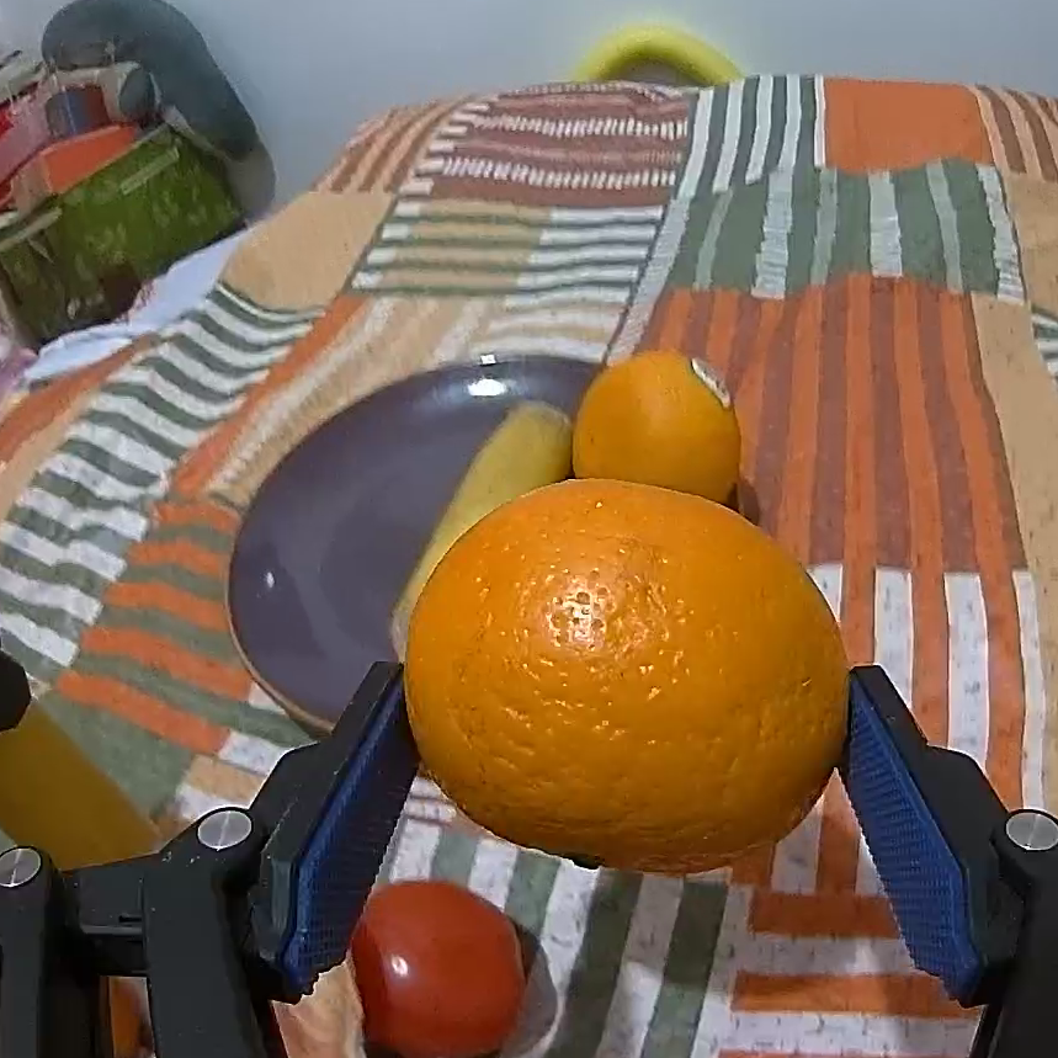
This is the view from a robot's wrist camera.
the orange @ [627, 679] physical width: 5.9 cm
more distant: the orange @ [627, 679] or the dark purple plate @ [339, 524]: the dark purple plate
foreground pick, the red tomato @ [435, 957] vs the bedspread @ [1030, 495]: the red tomato
